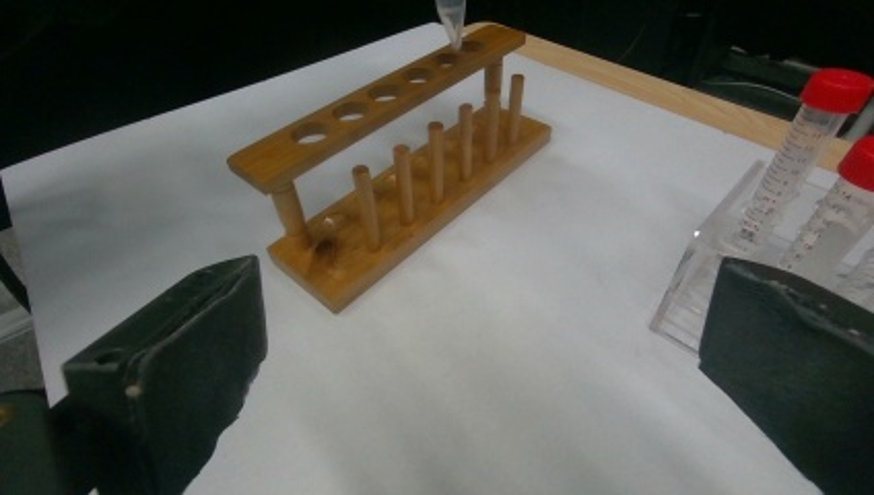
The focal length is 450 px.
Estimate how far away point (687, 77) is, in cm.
152.2
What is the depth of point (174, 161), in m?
0.397
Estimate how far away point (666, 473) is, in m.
0.196
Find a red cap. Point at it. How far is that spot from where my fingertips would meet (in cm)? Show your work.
Where the fingertips would meet: pixel (471, 273), depth ≈ 11.2 cm
Red cap: pixel (839, 87), depth ≈ 17.8 cm
Forward = object depth - fingertip depth = 17.8 - 11.2 = 6.6 cm
Right of the fingertips ≈ 15.3 cm
Down from the fingertips ≈ -7.0 cm
Total distance = √(forward² + right² + down²) = √(6.6² + 15.3² + (-7.0)²) = 18.1 cm
